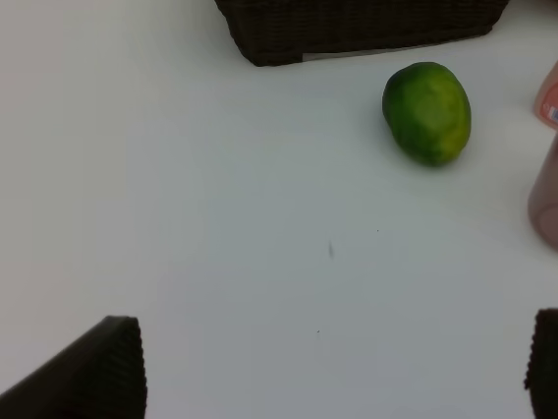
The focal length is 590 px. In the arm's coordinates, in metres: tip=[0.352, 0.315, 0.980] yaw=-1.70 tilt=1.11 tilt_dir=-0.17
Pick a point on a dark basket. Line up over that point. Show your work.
Dark basket: pixel (291, 1)
Spot straight below the gripper: below the image
Gap right in the image: about -0.010 m
Gap up in the image: about 0.357 m
Image right, in the arm's axes = (cos(yaw), sin(yaw)) = (cos(-1.70), sin(-1.70)) = (-0.129, -0.992)
Image up, in the arm's axes = (-sin(yaw), cos(yaw)) = (0.992, -0.129)
Move = gap right * image right + gap up * image up = -0.010 * (-0.129, -0.992) + 0.357 * (0.992, -0.129) = (0.355, -0.036) m
Target = tip + move = (0.352, 0.315) + (0.355, -0.036) = (0.707, 0.279) m
Length of the move = sqrt(0.355^2 + (-0.036)^2) = 0.357 m
Lined up before moving (within 0.02 m)? 0.357 >= 0.02, so no
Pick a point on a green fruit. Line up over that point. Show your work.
Green fruit: pixel (426, 111)
Spot straight below the gripper: below the image
Gap right in the image: about 0.092 m
Gap up in the image: about 0.268 m
Image right, in the arm's axes = (cos(yaw), sin(yaw)) = (cos(-1.70), sin(-1.70)) = (-0.129, -0.992)
Image up, in the arm's axes = (-sin(yaw), cos(yaw)) = (0.992, -0.129)
Move = gap right * image right + gap up * image up = 0.092 * (-0.129, -0.992) + 0.268 * (0.992, -0.129) = (0.254, -0.126) m
Target = tip + move = (0.352, 0.315) + (0.254, -0.126) = (0.606, 0.189) m
Length of the move = sqrt(0.254^2 + (-0.126)^2) = 0.284 m
Lined up before moving (within 0.02 m)? 0.284 >= 0.02, so no
